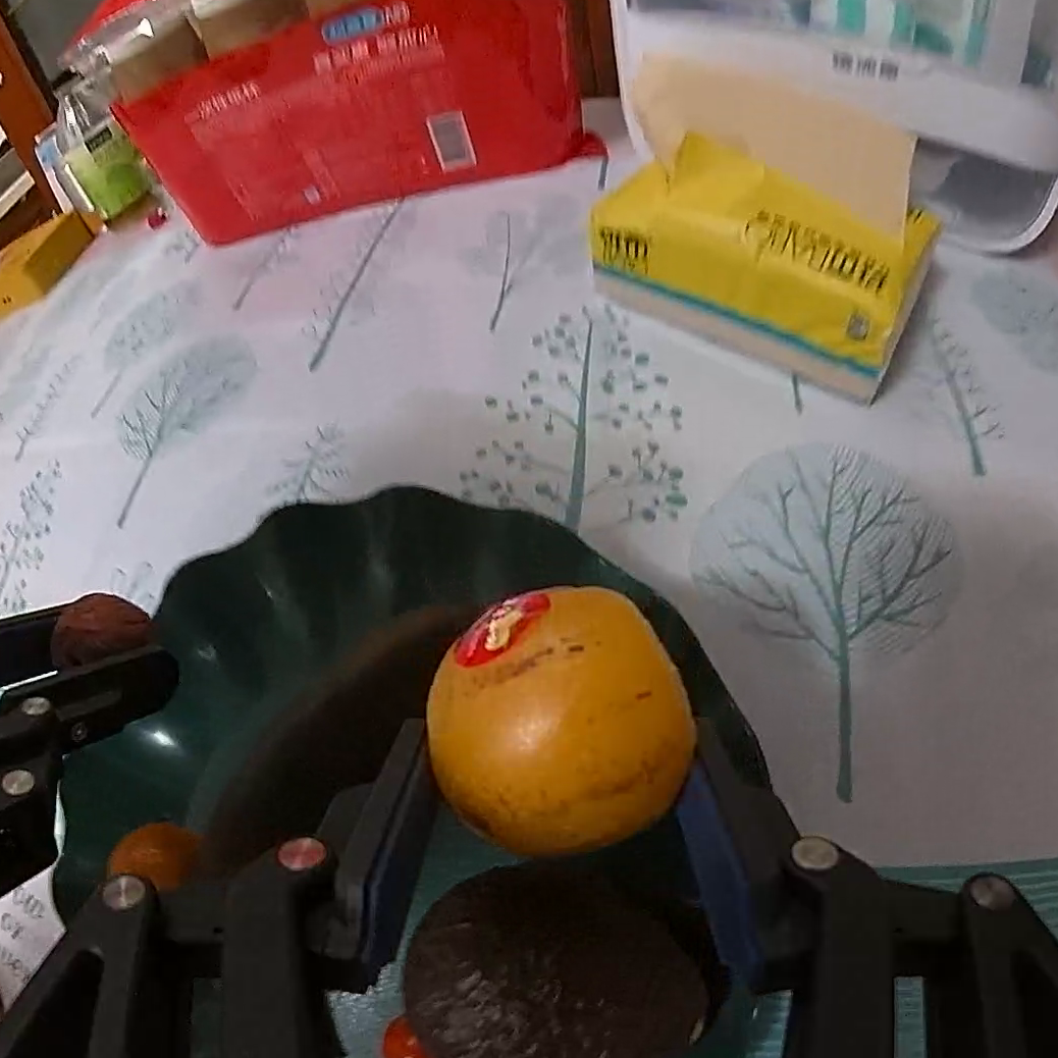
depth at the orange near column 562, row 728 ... 9.3 cm.
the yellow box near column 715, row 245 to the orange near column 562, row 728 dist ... 19.5 cm.
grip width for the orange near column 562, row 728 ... 4.4 cm.
